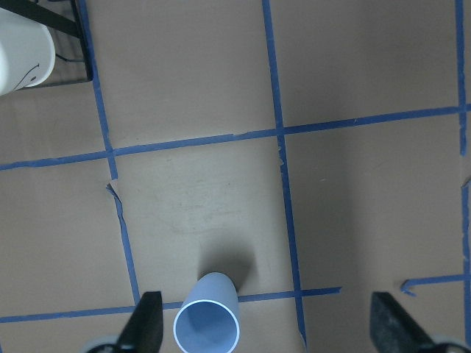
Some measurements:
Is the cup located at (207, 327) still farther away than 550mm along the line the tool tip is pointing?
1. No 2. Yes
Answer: 1
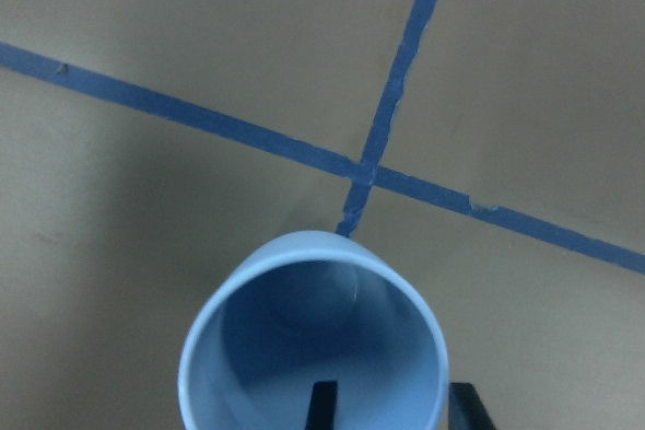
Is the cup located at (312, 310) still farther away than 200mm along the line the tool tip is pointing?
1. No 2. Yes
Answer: 1
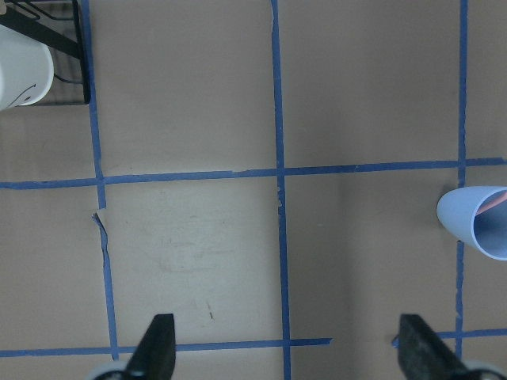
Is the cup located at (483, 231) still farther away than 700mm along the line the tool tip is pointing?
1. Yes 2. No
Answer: 2
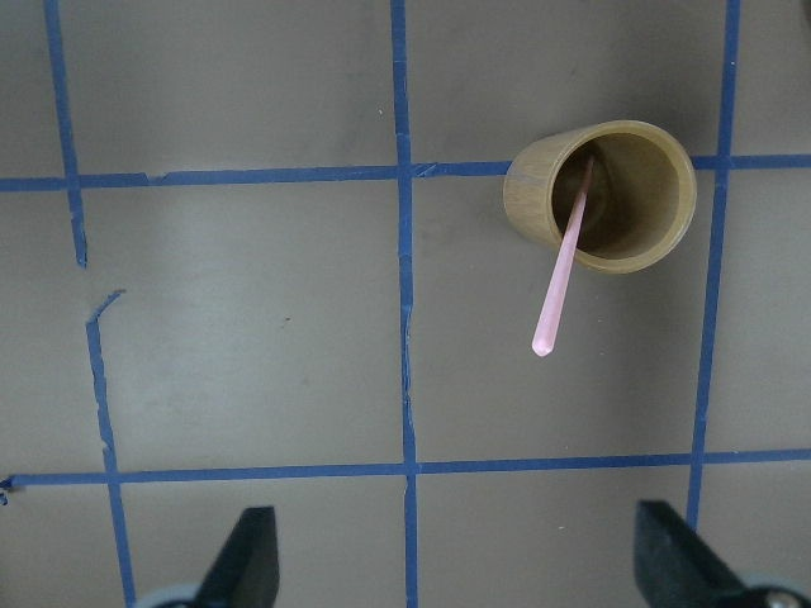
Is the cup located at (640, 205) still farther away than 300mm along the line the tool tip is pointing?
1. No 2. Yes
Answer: 1
